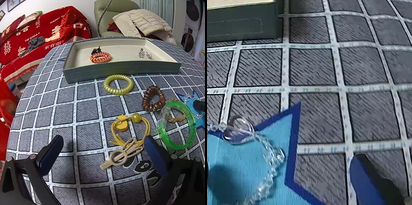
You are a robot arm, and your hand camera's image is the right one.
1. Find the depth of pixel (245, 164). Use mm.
Approximately 123mm.
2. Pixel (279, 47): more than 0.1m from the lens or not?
Yes
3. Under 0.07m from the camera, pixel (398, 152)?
No
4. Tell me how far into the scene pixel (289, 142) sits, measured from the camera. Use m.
Approximately 0.132m.
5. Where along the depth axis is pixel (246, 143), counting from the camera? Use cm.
About 12.9cm from the camera.
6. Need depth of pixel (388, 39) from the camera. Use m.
Its depth is about 0.189m.
